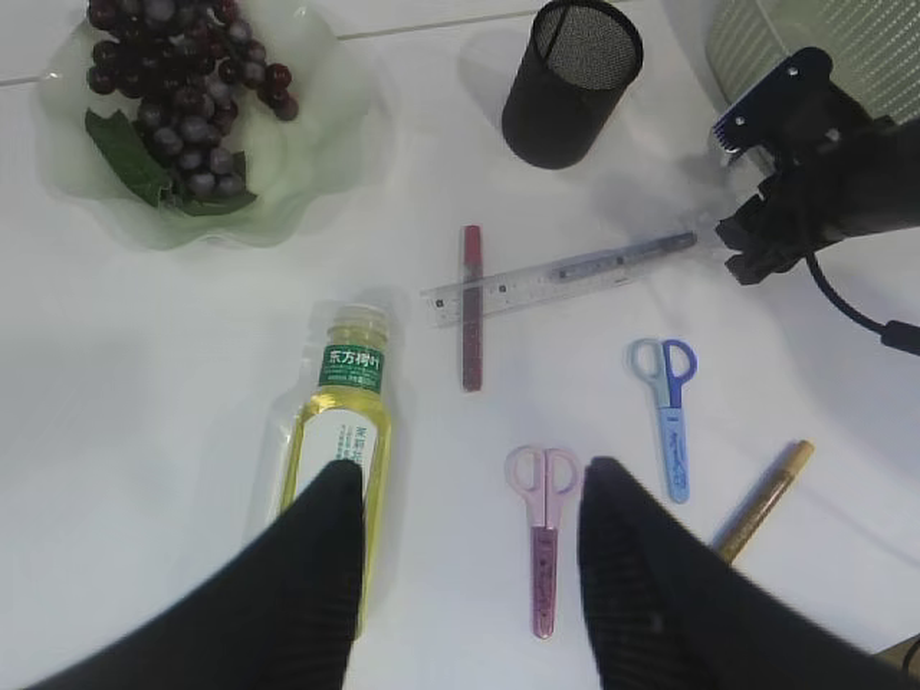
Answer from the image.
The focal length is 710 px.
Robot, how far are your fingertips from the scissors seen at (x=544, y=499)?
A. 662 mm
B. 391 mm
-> B. 391 mm
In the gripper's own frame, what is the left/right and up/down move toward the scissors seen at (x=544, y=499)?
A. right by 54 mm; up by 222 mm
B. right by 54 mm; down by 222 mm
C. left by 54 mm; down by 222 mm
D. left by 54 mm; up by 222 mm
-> B. right by 54 mm; down by 222 mm
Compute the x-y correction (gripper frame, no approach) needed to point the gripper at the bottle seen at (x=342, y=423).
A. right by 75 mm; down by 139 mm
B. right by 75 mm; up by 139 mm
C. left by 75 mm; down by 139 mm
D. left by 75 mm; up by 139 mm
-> C. left by 75 mm; down by 139 mm
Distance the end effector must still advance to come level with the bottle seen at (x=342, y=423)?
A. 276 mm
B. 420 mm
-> A. 276 mm
